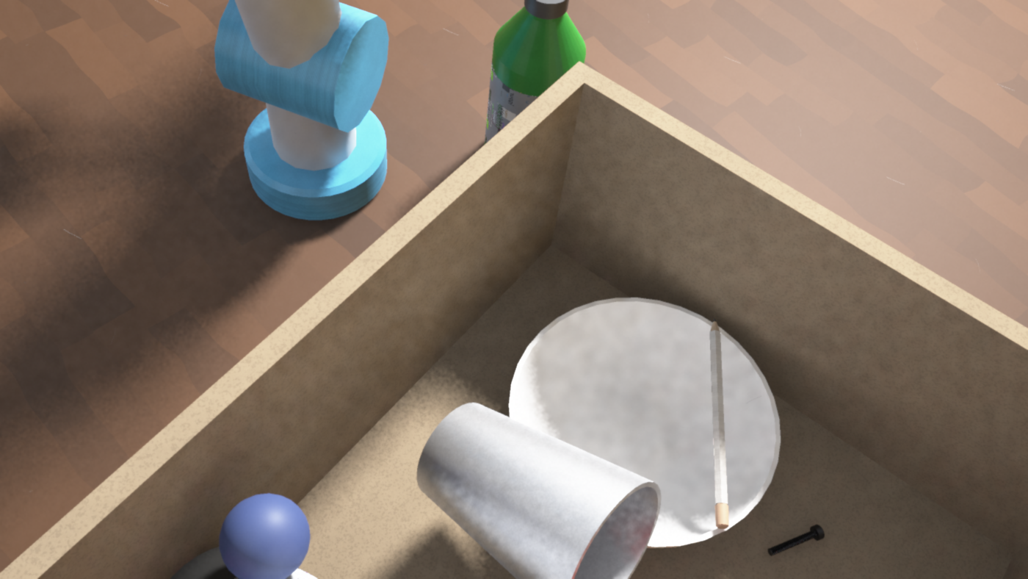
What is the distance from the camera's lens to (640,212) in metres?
0.622

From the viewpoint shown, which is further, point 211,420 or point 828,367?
point 828,367

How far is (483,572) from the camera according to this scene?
0.572m

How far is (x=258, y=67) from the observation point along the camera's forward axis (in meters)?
0.609

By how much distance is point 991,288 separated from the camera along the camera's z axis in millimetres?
731

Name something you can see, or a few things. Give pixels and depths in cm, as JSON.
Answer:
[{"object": "bowl", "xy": [653, 406], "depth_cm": 64.0}, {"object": "pencil", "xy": [718, 430], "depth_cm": 57.2}]

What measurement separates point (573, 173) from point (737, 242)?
125mm

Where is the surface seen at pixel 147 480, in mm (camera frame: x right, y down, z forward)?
(-161, 84, 415)

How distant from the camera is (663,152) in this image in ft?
1.874

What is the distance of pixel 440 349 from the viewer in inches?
25.20

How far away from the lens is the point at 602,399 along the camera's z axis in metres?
0.640

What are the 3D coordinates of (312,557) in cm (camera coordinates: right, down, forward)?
(-12.1, 16.1, 56.8)

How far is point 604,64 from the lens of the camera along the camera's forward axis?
0.833m

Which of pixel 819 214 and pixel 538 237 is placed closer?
pixel 819 214

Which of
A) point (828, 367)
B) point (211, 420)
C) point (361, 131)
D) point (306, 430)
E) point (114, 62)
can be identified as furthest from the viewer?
point (114, 62)

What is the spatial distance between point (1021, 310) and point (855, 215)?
141 mm

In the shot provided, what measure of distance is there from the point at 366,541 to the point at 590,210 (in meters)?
0.265

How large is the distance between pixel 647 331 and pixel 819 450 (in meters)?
0.141
